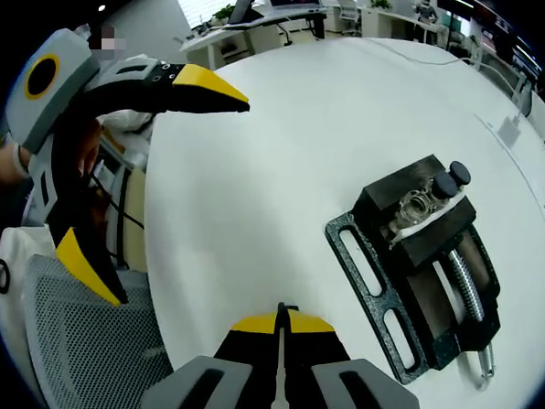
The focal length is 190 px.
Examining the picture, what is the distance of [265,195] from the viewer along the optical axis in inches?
7.11

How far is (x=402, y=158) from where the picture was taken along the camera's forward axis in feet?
0.546

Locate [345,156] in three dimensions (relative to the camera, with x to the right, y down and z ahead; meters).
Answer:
(0.073, -0.050, 0.183)

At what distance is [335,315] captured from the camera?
0.389 feet

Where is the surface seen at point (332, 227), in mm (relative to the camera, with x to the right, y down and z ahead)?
(47, 18, 146)

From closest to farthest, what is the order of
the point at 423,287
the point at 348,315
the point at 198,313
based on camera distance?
1. the point at 423,287
2. the point at 348,315
3. the point at 198,313

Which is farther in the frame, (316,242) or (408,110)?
(408,110)

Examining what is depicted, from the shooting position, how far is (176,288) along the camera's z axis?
6.14 inches

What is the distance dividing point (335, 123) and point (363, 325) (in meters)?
0.210

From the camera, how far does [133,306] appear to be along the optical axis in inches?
5.89

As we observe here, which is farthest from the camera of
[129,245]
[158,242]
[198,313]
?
[129,245]

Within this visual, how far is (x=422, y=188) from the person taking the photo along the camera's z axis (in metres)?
0.101

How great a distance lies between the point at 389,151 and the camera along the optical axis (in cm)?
17.4

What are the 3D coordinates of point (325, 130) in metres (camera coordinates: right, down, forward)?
(0.059, -0.086, 0.206)

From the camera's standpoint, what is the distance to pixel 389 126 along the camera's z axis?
19.1 cm

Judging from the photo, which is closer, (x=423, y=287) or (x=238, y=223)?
(x=423, y=287)

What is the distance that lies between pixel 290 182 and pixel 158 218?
158 millimetres

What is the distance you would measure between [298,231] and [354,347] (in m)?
0.103

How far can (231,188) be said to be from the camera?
194 millimetres

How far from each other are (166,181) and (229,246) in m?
0.139

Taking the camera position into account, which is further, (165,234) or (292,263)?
(165,234)

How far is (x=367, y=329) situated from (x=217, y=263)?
0.134m

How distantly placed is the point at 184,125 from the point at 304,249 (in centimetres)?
28.4
